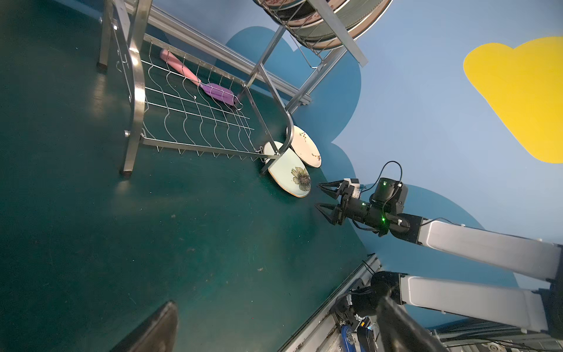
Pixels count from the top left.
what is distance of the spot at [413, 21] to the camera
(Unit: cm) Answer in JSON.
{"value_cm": 65.0}
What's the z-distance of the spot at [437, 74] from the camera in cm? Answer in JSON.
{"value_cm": 62.6}
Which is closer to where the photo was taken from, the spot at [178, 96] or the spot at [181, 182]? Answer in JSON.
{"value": "spot at [181, 182]"}
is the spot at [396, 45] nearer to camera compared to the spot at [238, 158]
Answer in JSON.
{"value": false}
